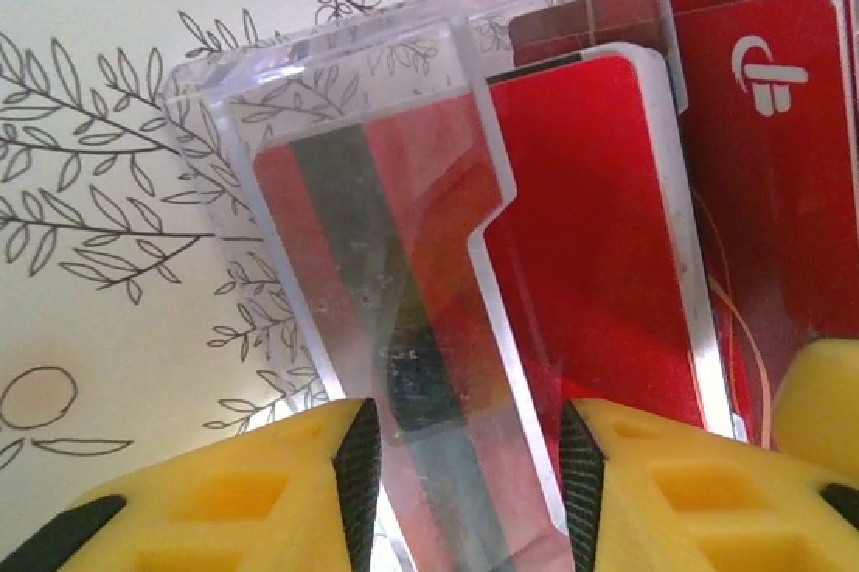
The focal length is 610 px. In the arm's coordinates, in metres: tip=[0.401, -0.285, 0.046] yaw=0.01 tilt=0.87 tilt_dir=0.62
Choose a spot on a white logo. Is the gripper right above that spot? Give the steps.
White logo: at (774, 81)
Spot straight below the gripper: (460, 421)
Gap right in the picture ≈ 0.018 m
Gap up in the picture ≈ 0.050 m
Picture right, in the arm's axes = (cos(yaw), sin(yaw)) = (cos(0.01), sin(0.01)) = (1.000, 0.010)
Picture up, in the arm's axes = (-sin(yaw), cos(yaw)) = (-0.010, 1.000)
Move = gap right * picture right + gap up * picture up = 0.018 * (1.000, 0.010) + 0.050 * (-0.010, 1.000) = (0.017, 0.050) m
Goal = tip + move = (0.401, -0.285) + (0.017, 0.050) = (0.418, -0.235) m
Length of the move = sqrt(0.017^2 + 0.050^2) = 0.053 m
Lined up (within 0.02 m)? 0.053 >= 0.02, so no
